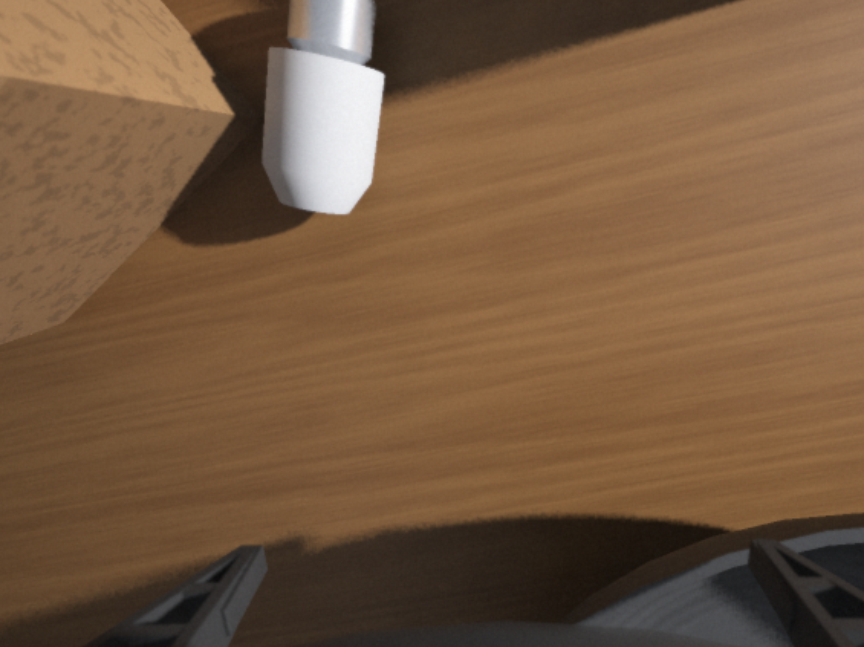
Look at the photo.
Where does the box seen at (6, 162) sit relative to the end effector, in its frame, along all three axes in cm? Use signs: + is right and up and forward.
(-6.6, 6.2, 0.0)
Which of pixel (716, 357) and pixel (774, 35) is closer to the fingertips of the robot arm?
pixel (716, 357)
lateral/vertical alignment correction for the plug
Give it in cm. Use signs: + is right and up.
(-3.3, 7.0)
